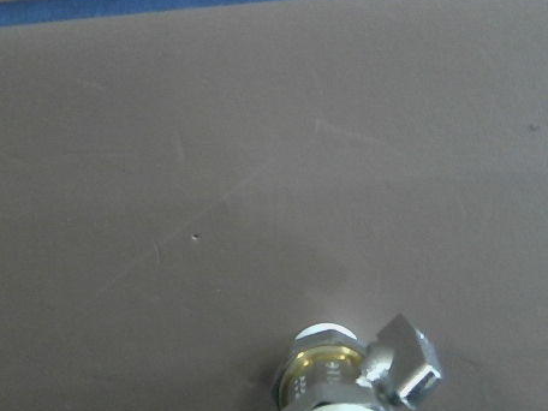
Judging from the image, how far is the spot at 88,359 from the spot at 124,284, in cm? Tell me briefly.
Between the spot at 88,359 and the spot at 124,284, the distance is 3.6 cm.

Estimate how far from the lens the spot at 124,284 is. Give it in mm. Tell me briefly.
The distance between the lens and the spot at 124,284 is 237 mm.

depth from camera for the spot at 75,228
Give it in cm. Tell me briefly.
From the lens, the spot at 75,228 is about 23.6 cm away.

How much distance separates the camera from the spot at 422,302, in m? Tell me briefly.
Relative to the camera, the spot at 422,302 sits at a depth of 0.234 m.

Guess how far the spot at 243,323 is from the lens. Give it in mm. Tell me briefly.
The spot at 243,323 appears at a camera distance of 237 mm.

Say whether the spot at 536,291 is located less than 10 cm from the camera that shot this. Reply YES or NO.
NO.

